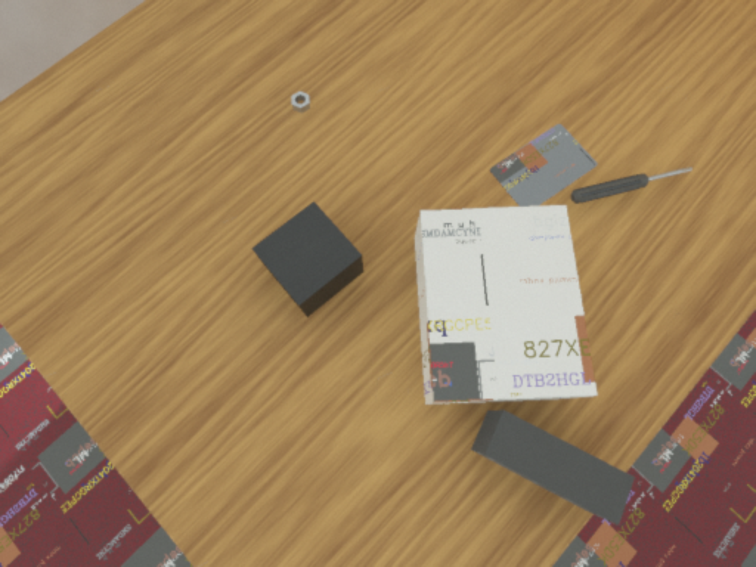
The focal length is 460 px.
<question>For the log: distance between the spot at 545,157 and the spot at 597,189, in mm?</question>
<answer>55 millimeters</answer>
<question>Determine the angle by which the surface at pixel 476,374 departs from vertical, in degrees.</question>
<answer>90 deg</answer>
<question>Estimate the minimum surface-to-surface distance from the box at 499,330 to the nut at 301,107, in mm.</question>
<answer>164 millimeters</answer>
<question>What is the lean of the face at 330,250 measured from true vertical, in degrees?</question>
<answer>90 deg</answer>
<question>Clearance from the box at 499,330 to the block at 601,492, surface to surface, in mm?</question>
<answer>7 millimeters</answer>
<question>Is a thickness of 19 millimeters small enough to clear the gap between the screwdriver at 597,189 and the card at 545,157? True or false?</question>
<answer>false</answer>
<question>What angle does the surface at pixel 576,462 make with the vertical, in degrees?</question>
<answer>90 deg</answer>
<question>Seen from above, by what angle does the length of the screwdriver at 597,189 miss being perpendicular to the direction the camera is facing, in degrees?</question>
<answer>15 deg</answer>
